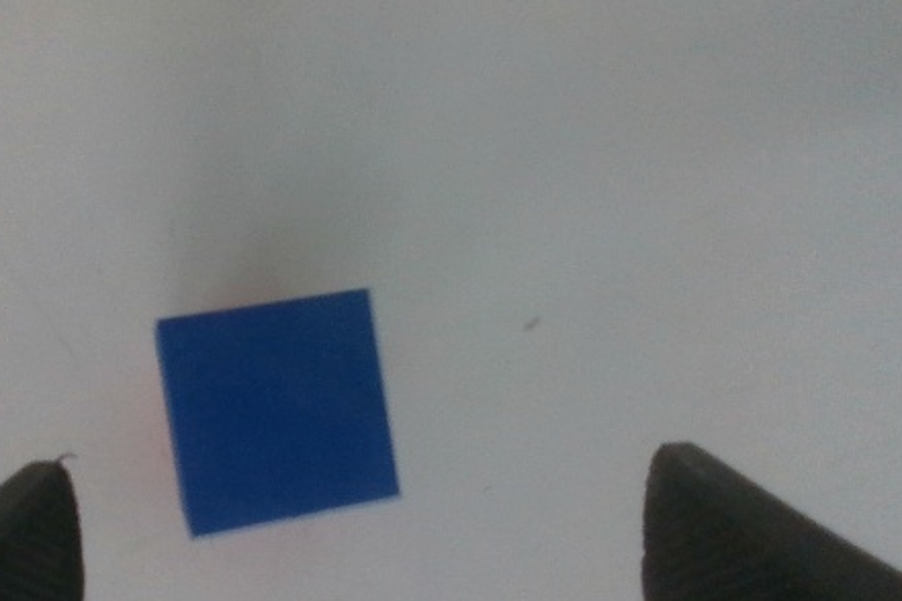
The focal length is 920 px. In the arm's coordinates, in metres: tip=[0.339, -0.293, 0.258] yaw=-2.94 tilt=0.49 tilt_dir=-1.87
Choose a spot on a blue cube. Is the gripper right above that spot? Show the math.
Blue cube: pixel (281, 409)
Spot straight below the gripper: (253, 448)
Error right in the image ≈ 0.007 m
Error up in the image ≈ 0.009 m
Image right, in the arm's axes = (cos(yaw), sin(yaw)) = (cos(-2.94), sin(-2.94)) = (-0.980, -0.200)
Image up, in the arm's axes = (-sin(yaw), cos(yaw)) = (0.200, -0.980)
Move = error right × image right + error up × image up = 0.007 × (-0.980, -0.200) + 0.009 × (0.200, -0.980) = (-0.005, -0.010) m
Goal = tip + move = (0.339, -0.293) + (-0.005, -0.010) = (0.334, -0.303) m
Length of the move = √((-0.005)² + (-0.010)²) = 0.011 m
Lined up (within 0.02 m)? 0.011 < 0.02, so yes
